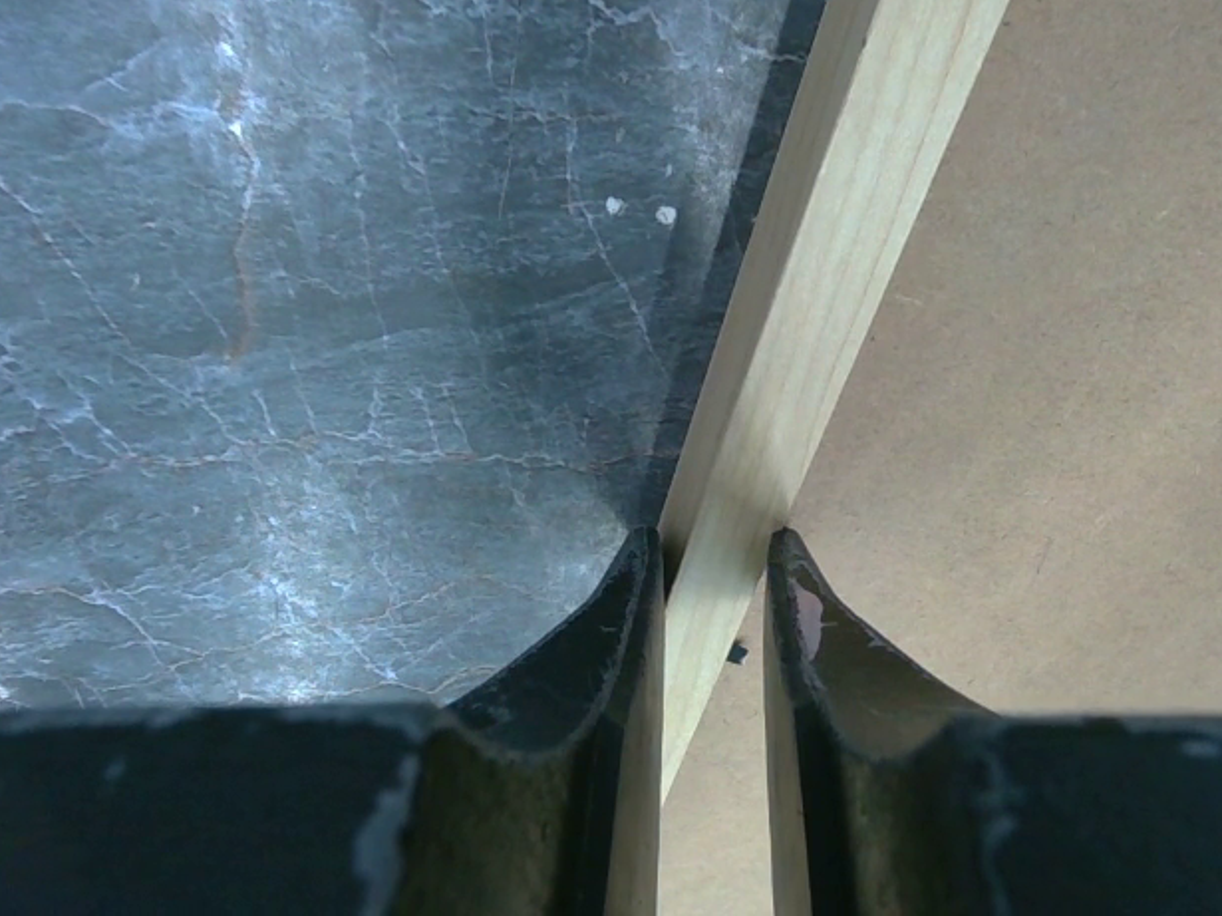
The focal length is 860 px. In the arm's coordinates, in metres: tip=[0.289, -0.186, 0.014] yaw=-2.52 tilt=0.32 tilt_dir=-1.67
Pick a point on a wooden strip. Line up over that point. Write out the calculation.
Wooden strip: at (915, 12)
Going straight down, the gripper lands at: (710, 529)
Gap right in the image ≈ 0.023 m
Gap up in the image ≈ 0.086 m
Image right, in the arm's axes = (cos(yaw), sin(yaw)) = (cos(-2.52), sin(-2.52)) = (-0.813, -0.582)
Image up, in the arm's axes = (-sin(yaw), cos(yaw)) = (0.582, -0.813)
Move = gap right × image right + gap up × image up = 0.023 × (-0.813, -0.582) + 0.086 × (0.582, -0.813) = (0.031, -0.083) m
Goal = tip + move = (0.289, -0.186) + (0.031, -0.083) = (0.320, -0.269) m
Distance to move = √(0.031² + (-0.083)²) = 0.089 m
Already lined up (within 0.02 m)? 0.089 ≥ 0.02, so no
